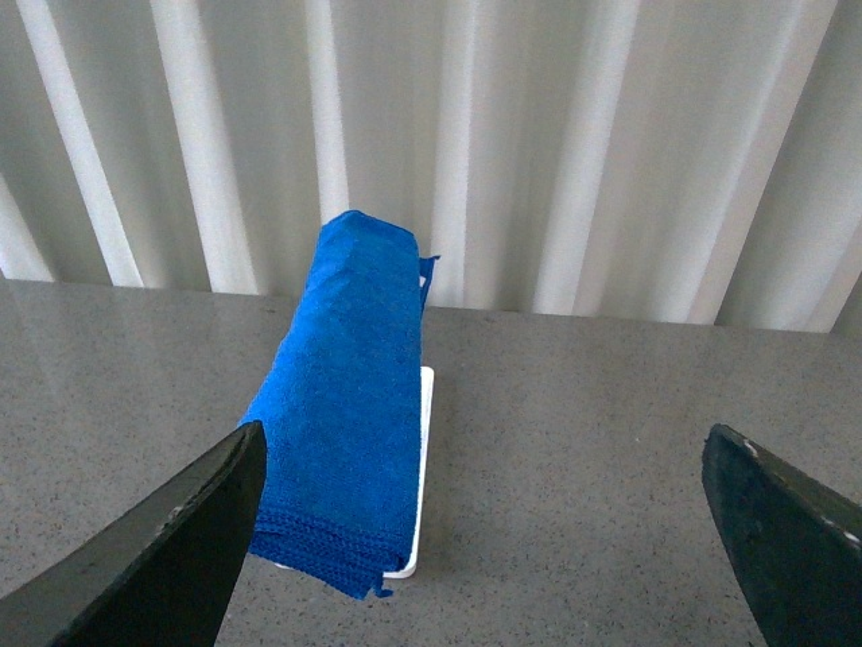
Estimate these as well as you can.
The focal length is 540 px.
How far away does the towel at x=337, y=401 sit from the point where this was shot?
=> 289 mm
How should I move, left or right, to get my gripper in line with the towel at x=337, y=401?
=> left
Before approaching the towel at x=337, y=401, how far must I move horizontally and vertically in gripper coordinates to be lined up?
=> 59 mm to the left, 108 mm down
